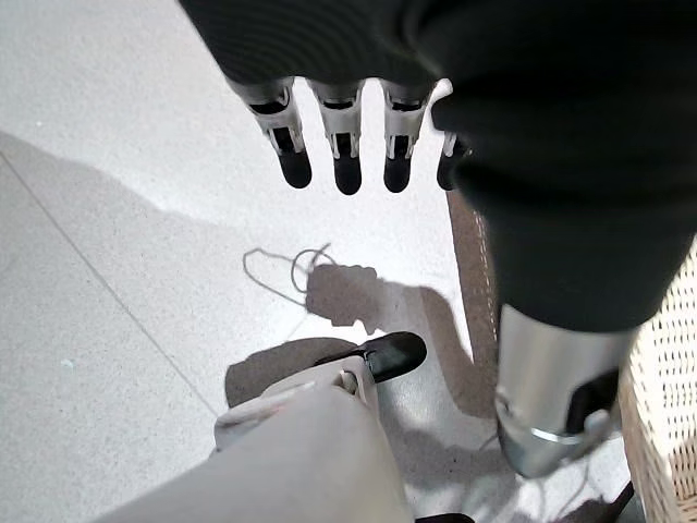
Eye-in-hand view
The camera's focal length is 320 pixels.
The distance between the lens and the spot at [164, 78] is 63.5cm.
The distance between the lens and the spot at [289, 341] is 56.6cm.
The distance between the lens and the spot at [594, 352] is 8.7cm.
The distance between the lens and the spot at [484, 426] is 55.7cm.
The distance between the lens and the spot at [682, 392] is 26.3cm.
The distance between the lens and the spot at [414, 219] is 61.3cm.
